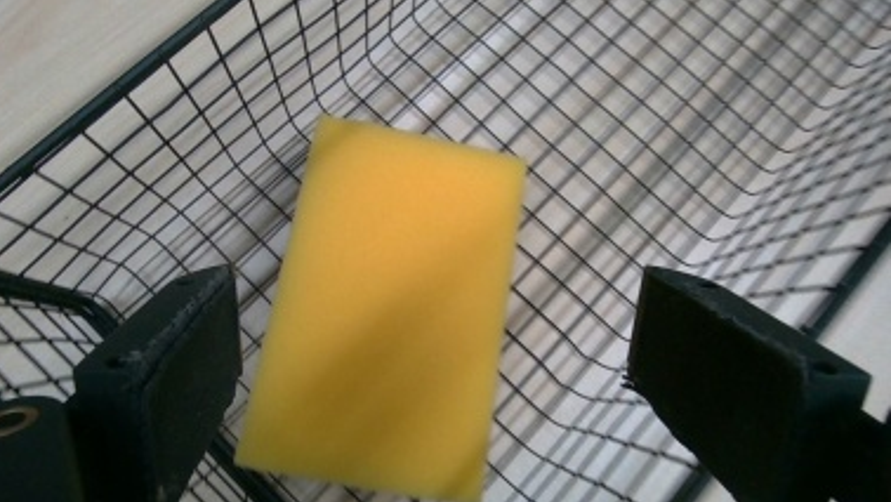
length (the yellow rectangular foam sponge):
0.104 m
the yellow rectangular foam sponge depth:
0.147 m
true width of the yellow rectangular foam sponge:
0.066 m
